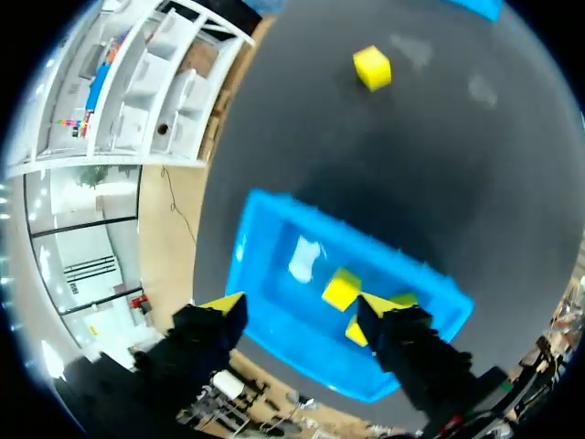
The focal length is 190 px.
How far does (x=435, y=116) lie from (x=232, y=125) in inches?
11.23

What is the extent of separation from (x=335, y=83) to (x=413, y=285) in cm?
25.9

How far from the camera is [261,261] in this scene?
0.233 meters

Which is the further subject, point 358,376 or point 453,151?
point 358,376

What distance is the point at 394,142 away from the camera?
0.176m

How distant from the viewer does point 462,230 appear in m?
0.154

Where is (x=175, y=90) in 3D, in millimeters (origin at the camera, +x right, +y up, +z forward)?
(-857, 906, 854)

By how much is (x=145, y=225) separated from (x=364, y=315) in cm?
275.6

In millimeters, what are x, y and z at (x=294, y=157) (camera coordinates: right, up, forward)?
(-8, 81, 228)

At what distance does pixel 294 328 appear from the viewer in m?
0.239

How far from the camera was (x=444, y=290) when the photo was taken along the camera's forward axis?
0.115 metres

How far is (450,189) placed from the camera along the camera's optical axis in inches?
6.16

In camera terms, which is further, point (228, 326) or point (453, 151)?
point (453, 151)

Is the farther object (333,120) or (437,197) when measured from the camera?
(333,120)

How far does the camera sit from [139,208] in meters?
1.968

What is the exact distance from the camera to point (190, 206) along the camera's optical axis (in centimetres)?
140.7

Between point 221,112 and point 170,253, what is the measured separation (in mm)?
1468

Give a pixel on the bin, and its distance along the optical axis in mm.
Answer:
(239, 259), 191 mm
